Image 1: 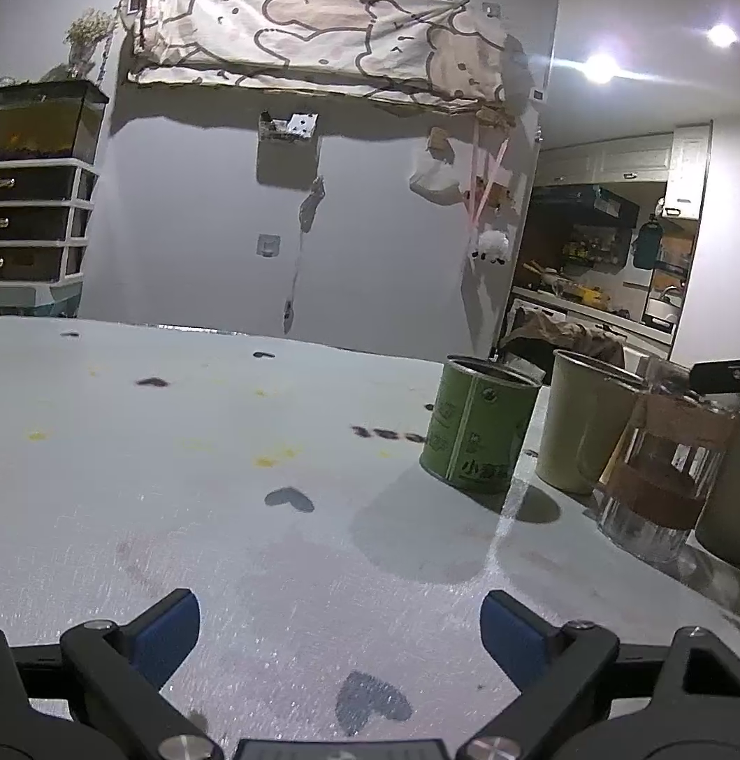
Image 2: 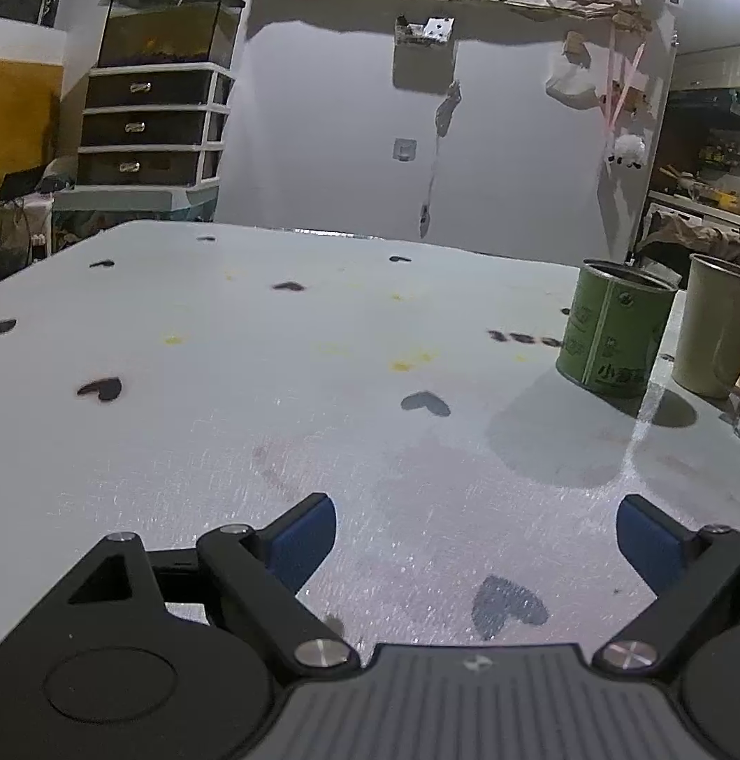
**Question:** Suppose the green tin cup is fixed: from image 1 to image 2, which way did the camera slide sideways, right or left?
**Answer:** left

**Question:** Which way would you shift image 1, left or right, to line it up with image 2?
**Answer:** right

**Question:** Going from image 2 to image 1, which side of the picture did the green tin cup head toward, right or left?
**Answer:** left

